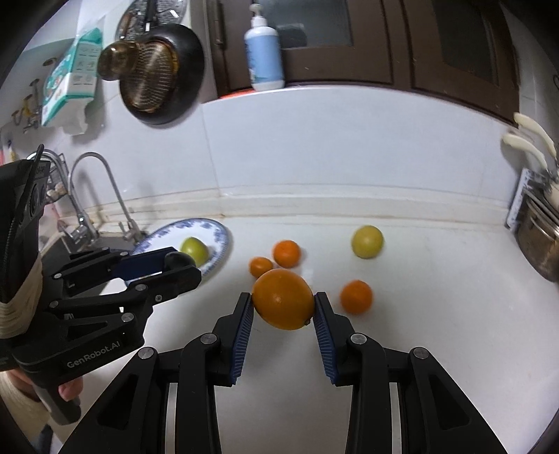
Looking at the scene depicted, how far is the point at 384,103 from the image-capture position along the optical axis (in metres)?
0.279

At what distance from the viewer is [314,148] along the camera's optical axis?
1.170 ft

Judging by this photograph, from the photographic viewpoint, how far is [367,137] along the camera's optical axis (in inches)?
12.78

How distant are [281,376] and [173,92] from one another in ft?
1.496

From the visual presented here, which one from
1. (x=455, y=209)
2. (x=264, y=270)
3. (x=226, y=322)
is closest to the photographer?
(x=226, y=322)

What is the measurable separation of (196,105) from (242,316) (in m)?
0.402

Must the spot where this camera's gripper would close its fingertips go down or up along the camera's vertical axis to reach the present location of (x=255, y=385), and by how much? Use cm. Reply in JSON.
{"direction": "down", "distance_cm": 11.3}

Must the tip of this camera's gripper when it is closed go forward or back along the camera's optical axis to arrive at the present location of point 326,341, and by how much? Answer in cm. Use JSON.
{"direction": "back", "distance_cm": 4.8}

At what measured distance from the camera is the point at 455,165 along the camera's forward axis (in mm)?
306

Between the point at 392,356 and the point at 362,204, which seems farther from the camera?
the point at 362,204

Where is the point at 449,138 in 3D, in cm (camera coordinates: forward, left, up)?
(27.9, -31.3, 19.1)

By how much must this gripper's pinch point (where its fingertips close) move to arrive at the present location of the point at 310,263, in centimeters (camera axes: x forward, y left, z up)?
(19.3, -4.0, 0.1)

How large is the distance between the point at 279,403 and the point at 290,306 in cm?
14.1

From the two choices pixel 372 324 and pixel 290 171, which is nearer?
pixel 372 324

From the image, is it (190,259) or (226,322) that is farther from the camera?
(190,259)

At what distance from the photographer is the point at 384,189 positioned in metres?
0.375

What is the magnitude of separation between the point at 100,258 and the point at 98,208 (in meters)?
0.661

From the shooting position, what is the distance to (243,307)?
104mm

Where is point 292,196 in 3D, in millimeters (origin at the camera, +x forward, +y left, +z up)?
(412, -18, 85)

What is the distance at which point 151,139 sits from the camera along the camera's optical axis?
1.254ft

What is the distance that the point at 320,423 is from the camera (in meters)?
0.145

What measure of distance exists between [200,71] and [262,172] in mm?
236

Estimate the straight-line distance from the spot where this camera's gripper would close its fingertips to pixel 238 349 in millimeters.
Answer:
55

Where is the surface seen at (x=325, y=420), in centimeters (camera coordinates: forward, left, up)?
(14.6, -3.9, -16.9)

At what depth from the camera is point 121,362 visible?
0.192 metres

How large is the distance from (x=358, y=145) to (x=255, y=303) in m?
0.335

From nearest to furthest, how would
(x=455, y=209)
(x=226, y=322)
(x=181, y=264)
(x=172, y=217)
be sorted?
(x=226, y=322) < (x=181, y=264) < (x=455, y=209) < (x=172, y=217)
